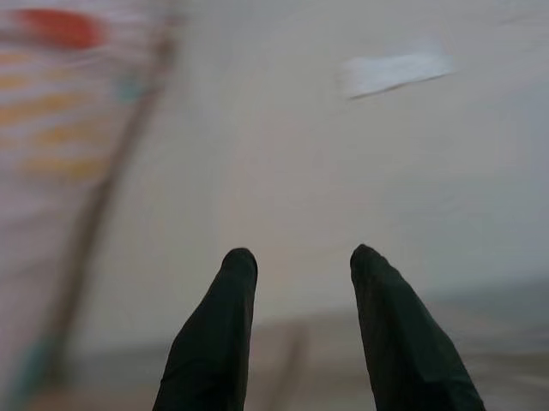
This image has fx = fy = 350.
How far into the scene is pixel [172, 353], counting from the camera? (in cm)
Answer:
6.6 cm.
How far does pixel [306, 122] lie from the point of view of this shot? (in cm)
Answer:
37.9 cm.
Under 30 cm from the camera, pixel [416, 56]?
Answer:
No.
Pixel [416, 56] from pixel [172, 353], distance? (in cm)
Answer:
45.8 cm.
What's the z-distance of pixel [88, 25] from the camera? (in cm)
Answer:
30.0 cm.
